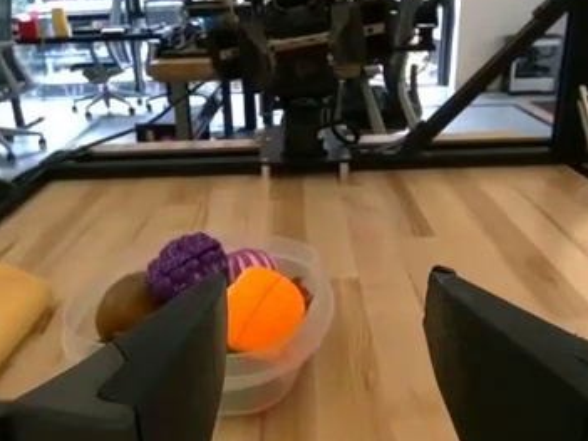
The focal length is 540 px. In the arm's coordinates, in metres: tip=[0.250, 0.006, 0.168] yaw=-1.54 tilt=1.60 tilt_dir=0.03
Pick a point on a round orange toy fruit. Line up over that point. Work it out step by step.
Round orange toy fruit: pixel (268, 307)
Where the gripper would land: below the image
Error right in the image ≈ -0.017 m
Error up in the image ≈ 0.179 m
Image right, in the arm's axes = (cos(yaw), sin(yaw)) = (cos(-1.54), sin(-1.54)) = (0.031, -1.000)
Image up, in the arm's axes = (-sin(yaw), cos(yaw)) = (1.000, 0.031)
Move = error right * image right + error up * image up = -0.017 * (0.031, -1.000) + 0.179 * (1.000, 0.031) = (0.178, 0.023) m
New position = tip + move = (0.250, 0.006) + (0.178, 0.023) = (0.428, 0.029) m
Distance to move = sqrt(0.178^2 + 0.023^2) = 0.179 m
Lined up already (within 0.02 m)? 0.179 >= 0.02, so no
